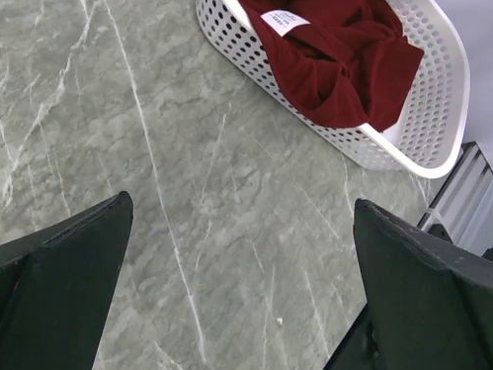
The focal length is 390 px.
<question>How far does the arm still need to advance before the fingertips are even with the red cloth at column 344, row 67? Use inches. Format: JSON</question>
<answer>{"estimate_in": 7.8}</answer>
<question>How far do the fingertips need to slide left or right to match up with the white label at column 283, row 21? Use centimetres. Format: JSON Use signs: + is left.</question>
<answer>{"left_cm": -2.5}</answer>
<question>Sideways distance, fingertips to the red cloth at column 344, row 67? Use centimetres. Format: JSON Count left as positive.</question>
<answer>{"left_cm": -8.0}</answer>
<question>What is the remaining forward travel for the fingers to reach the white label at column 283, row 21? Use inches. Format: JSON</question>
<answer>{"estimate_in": 8.5}</answer>
